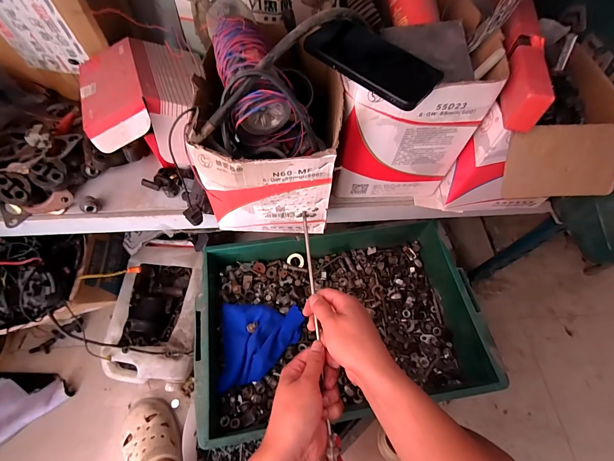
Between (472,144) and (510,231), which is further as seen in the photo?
(510,231)

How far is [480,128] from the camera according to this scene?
429mm

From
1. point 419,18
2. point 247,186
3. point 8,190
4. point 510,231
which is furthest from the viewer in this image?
point 510,231

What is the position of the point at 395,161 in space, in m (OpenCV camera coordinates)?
(0.137, -0.108, 0.469)

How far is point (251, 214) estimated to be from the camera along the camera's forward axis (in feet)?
1.494

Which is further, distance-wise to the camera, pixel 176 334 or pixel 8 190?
pixel 176 334

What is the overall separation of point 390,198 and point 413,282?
11.10 inches

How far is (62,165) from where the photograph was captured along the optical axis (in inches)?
20.07

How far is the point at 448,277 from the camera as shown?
65.3cm

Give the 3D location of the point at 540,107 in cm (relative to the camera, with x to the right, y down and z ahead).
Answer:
(25.8, -13.6, 33.5)

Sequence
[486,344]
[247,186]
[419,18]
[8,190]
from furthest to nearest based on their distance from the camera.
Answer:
[486,344] → [8,190] → [419,18] → [247,186]

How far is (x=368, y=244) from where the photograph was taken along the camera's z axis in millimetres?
760

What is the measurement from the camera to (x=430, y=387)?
2.069 feet

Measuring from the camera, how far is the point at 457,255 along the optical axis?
102.0 cm

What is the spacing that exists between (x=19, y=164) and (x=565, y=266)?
1425 mm

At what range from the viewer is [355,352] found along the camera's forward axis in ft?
1.099

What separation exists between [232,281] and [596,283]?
1119 mm

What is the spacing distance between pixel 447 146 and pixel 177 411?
0.855 metres

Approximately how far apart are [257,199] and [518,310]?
90.0 cm

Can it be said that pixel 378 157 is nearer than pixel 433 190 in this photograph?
Yes

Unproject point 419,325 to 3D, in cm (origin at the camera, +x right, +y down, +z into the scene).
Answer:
(25.9, 21.9, 69.6)

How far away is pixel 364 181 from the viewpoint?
516 millimetres

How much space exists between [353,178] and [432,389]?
1.548 ft
